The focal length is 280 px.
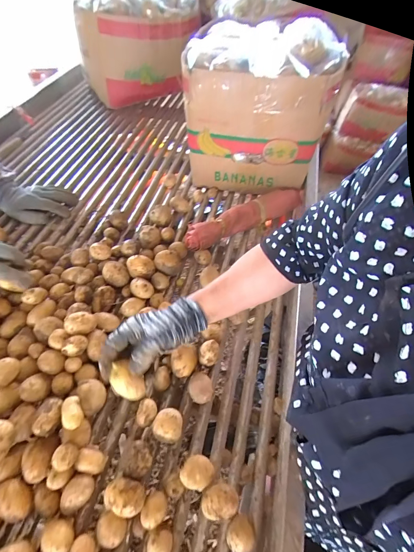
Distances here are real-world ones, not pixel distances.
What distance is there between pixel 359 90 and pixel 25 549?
2.501 metres

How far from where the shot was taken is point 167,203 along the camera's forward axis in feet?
2.308

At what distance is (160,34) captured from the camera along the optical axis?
0.873 meters

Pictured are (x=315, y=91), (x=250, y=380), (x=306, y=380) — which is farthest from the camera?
(x=315, y=91)

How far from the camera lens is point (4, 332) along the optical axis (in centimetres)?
48.7

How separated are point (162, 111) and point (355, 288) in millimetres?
1064

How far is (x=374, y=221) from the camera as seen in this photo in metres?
0.215

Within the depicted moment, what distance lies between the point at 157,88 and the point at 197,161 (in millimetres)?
499

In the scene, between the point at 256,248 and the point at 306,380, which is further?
the point at 256,248

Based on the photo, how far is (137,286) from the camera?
1.744 feet

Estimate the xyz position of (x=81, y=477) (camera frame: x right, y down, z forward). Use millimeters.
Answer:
(-163, 262, 369)

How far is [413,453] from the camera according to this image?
0.151 metres

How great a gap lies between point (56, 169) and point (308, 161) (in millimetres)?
690

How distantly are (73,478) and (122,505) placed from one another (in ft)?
0.270

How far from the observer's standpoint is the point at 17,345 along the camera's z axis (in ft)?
1.533

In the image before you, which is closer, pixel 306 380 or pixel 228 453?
pixel 306 380

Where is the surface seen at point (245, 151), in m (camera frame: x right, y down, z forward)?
(0.087, -0.283, 0.643)

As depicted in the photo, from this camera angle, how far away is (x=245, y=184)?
71.1 centimetres

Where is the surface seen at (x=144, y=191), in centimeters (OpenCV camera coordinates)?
(-16.9, -22.6, 76.5)

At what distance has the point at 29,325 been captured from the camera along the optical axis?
50.3 cm

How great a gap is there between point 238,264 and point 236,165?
355 mm

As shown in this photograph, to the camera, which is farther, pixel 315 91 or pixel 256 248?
pixel 315 91

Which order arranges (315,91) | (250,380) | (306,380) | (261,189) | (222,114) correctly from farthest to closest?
(261,189) → (222,114) → (315,91) → (250,380) → (306,380)
